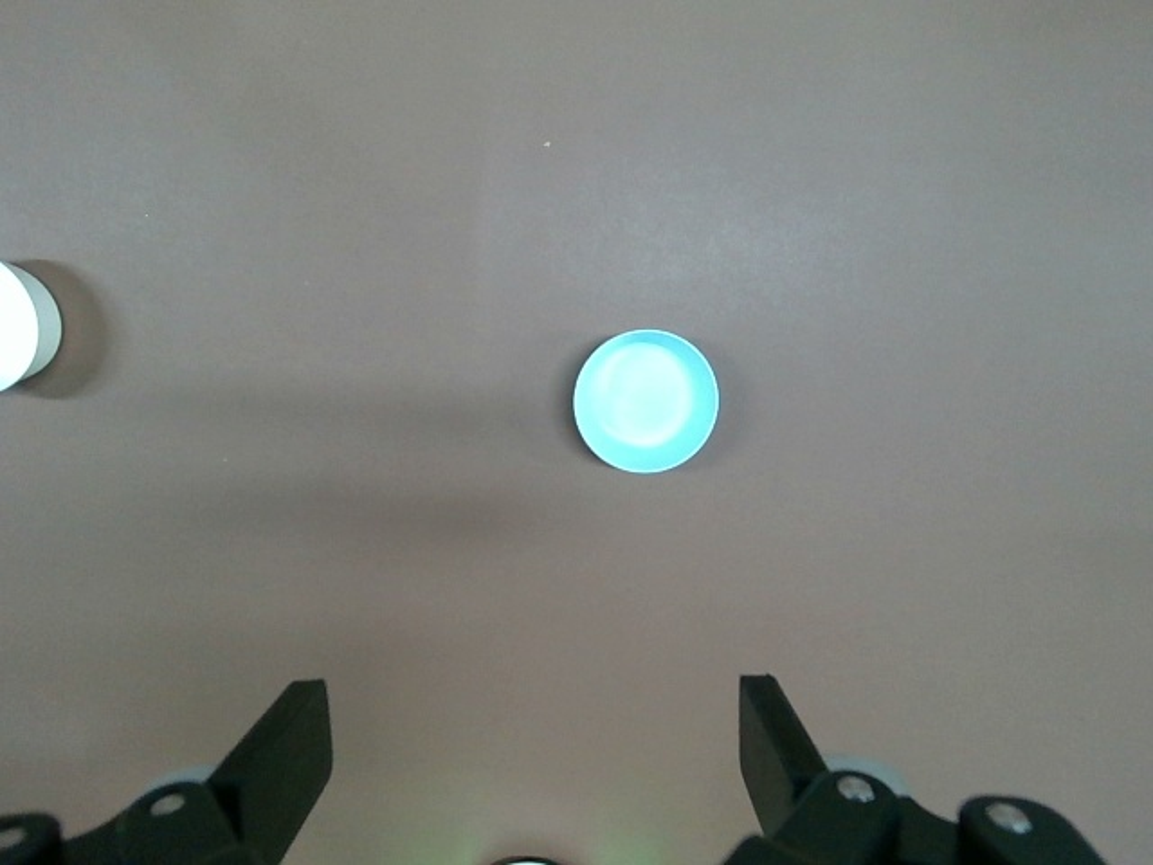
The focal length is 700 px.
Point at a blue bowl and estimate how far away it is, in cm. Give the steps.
Pixel: (647, 399)
Endpoints: (571, 401), (719, 401)
Size in pixels = 719 - 571 = 148 px
Physical size ≈ 12.4 cm
Depth = focal length · physical size / size in pixels = 700 · 12.4 / 148 = 58.6 cm
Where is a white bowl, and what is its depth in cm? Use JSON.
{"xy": [18, 327], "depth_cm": 55.8}
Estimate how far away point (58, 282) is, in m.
0.59
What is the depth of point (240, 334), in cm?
60.5
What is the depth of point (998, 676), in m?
0.67
